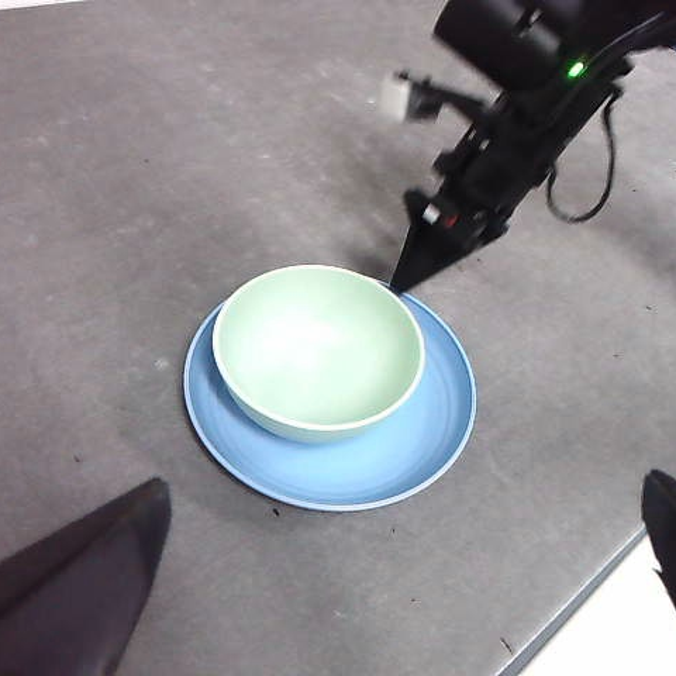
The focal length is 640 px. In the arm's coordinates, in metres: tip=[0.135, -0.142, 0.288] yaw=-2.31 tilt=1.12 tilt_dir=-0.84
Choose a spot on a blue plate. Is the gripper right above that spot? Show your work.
Blue plate: pixel (427, 444)
Going straight down, the gripper lands: below the image
Gap right in the image ≈ 0.062 m
Gap up in the image ≈ 0.189 m
Image right, in the arm's axes = (cos(yaw), sin(yaw)) = (cos(-2.31), sin(-2.31)) = (-0.674, -0.739)
Image up, in the arm's axes = (-sin(yaw), cos(yaw)) = (0.739, -0.674)
Move = gap right × image right + gap up × image up = 0.062 × (-0.674, -0.739) + 0.189 × (0.739, -0.674) = (0.098, -0.173) m
New position = tip + move = (0.135, -0.142) + (0.098, -0.173) = (0.233, -0.315) m
Length of the move = √(0.098² + (-0.173)²) = 0.199 m
Lined up (within 0.02 m)? 0.199 ≥ 0.02, so no
